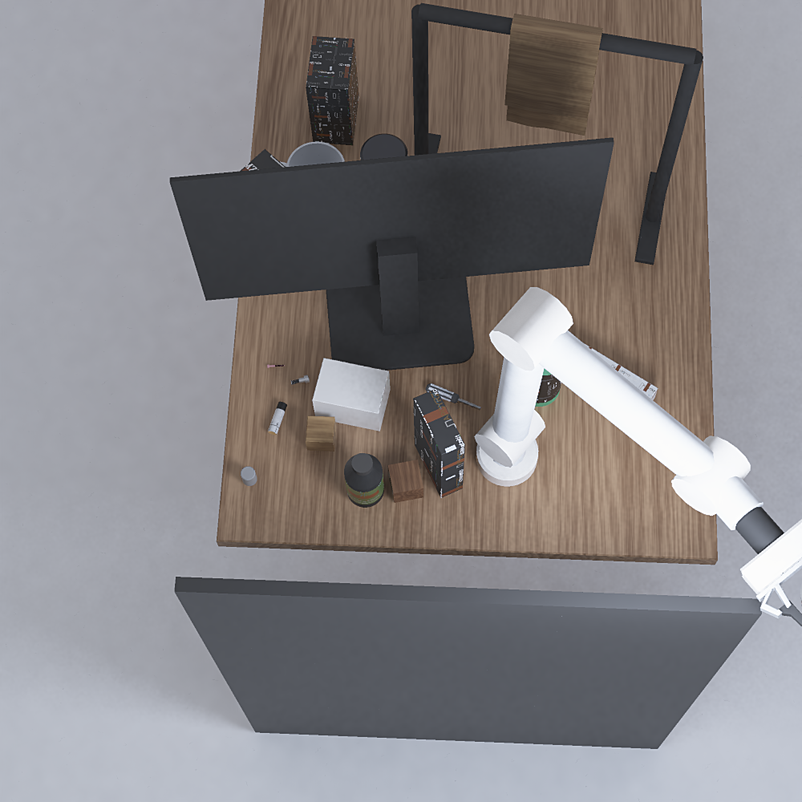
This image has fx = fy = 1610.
camera to the cube seen at column 406, row 481 distance pls
I need it in metres. Just the number.

2.36

Give me the depth of the monitor seen at column 395, row 237. I need it in metres. Just the number.

2.24

Tell me the distance between the camera and the box seen at column 333, row 90. I need it in metres. Just the number.

2.47

Which one is farther, camera-wise: the surface at column 288, row 561 or the bottle seen at column 364, row 479?

surface at column 288, row 561

Can you estimate how far the cube seen at column 406, row 481 is from the monitor seen at column 395, row 237? I need it in metres. Just the number.

0.36

distance from camera to the surface at column 18, row 370? I need it in metres. Just the number.

3.32

